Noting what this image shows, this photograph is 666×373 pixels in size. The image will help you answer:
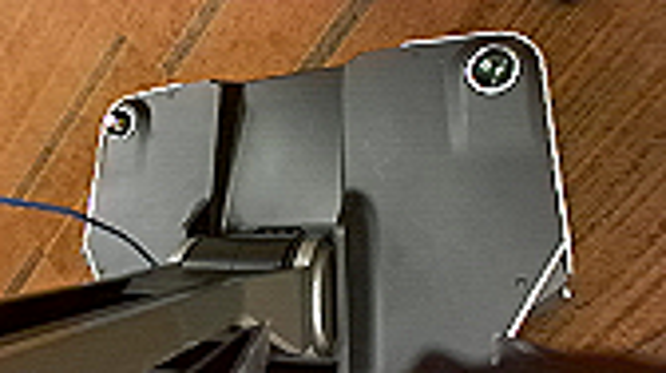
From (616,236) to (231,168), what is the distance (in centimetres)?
60.4

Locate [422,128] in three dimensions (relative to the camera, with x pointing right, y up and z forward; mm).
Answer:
(102, 65, 405)

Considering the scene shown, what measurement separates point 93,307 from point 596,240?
0.672 meters

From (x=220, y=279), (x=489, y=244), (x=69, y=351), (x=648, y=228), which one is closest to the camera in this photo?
(x=69, y=351)

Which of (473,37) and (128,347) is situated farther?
(473,37)

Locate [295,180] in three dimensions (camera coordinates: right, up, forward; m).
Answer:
(-0.050, 0.008, 0.483)

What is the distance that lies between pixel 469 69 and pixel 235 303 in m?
0.338

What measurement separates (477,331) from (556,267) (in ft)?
0.329

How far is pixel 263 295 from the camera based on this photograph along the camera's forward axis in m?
0.283

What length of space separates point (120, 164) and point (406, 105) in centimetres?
44.8

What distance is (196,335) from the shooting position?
196 millimetres

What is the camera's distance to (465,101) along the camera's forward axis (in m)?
0.394

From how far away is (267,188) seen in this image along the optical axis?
0.500m

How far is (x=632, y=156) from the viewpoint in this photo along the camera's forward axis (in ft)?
1.515

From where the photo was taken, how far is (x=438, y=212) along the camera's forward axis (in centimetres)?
38.5

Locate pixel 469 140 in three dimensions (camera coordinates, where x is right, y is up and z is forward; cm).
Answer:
(14.9, 4.9, 38.7)

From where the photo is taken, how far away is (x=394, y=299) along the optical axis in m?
0.376

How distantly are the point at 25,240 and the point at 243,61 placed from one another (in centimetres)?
73.8

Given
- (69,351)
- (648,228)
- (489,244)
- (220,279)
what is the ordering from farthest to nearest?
(648,228)
(489,244)
(220,279)
(69,351)

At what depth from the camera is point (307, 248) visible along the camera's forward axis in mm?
345

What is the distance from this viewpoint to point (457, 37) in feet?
1.395

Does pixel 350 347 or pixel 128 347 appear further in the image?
pixel 350 347

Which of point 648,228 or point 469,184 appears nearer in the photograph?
point 469,184
